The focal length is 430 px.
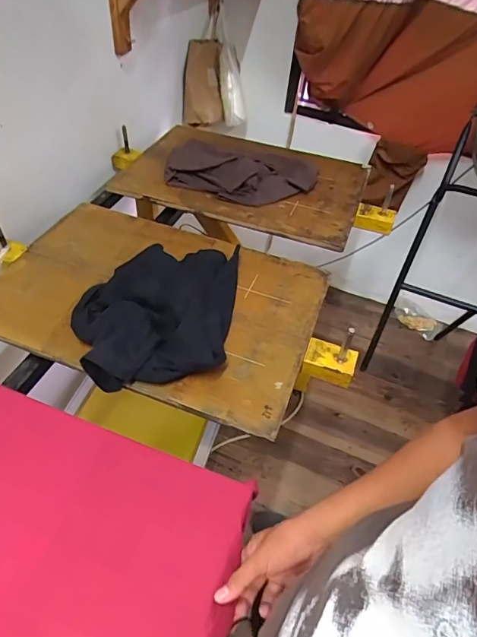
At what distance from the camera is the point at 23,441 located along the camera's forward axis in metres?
0.64

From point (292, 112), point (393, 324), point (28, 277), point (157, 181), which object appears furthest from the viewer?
point (393, 324)

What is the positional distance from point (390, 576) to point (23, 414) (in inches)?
22.22

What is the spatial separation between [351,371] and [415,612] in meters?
0.53

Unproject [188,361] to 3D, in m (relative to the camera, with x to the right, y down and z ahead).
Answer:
(-0.077, 0.066, 0.672)

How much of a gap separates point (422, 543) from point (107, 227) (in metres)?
0.86

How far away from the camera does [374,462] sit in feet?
5.04

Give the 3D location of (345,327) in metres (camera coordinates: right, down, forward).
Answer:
(0.476, 0.039, 1.931)

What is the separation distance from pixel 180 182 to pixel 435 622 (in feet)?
3.22

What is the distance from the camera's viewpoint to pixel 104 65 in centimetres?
104.1

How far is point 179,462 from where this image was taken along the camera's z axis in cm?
60.5

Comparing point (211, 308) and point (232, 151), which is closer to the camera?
point (211, 308)

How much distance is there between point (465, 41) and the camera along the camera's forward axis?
131.5 centimetres

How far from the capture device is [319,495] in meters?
1.45

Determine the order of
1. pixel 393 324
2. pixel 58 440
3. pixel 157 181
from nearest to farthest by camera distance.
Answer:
pixel 58 440
pixel 157 181
pixel 393 324

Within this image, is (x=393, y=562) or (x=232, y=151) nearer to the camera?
(x=393, y=562)

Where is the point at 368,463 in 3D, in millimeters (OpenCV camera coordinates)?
(455, 506, 1532)

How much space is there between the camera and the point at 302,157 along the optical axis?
3.664 feet

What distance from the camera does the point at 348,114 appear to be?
1.53 m

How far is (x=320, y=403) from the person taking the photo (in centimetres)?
167.3

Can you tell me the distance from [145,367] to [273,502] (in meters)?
0.94

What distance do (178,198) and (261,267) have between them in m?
0.29

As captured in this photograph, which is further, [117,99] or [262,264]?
[117,99]
